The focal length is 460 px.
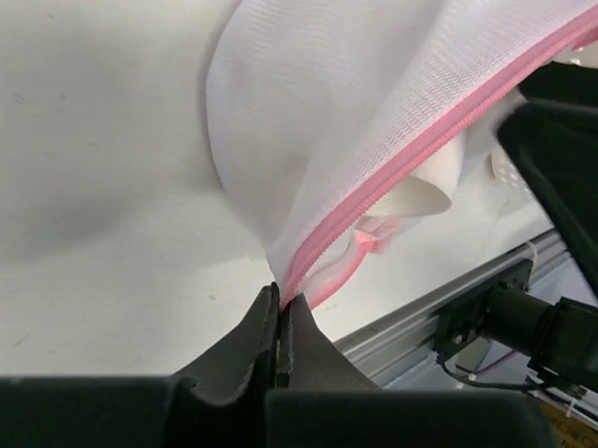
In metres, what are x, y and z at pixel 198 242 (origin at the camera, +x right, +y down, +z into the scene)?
(-0.052, 0.010, 0.237)

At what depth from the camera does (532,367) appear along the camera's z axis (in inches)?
17.97

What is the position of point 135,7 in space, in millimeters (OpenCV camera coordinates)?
(-64, -84, 182)

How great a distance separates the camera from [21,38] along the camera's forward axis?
16.1 centimetres

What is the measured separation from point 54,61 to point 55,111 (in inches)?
0.69

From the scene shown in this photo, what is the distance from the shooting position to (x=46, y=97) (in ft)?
0.561

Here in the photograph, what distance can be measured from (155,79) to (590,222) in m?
0.168

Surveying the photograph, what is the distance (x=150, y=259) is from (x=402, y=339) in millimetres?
272

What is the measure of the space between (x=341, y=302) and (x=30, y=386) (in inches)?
12.34

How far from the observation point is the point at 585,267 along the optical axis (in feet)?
0.410

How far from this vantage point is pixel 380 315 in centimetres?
38.4

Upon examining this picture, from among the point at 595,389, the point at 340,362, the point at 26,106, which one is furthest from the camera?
the point at 595,389

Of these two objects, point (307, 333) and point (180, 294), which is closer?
point (307, 333)

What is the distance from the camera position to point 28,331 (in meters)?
0.193

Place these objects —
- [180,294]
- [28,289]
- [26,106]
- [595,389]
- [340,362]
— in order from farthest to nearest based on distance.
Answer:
[595,389]
[180,294]
[28,289]
[26,106]
[340,362]

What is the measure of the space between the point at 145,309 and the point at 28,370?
0.056 m

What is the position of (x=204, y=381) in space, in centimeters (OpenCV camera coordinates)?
(-1.6, 2.6, 7.5)

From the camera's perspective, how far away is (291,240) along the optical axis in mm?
122

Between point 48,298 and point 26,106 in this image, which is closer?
point 26,106

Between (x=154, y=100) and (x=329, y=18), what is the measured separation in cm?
8.1

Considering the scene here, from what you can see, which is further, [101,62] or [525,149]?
[101,62]

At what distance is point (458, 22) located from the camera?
134 mm

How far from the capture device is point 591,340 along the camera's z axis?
42.2 cm
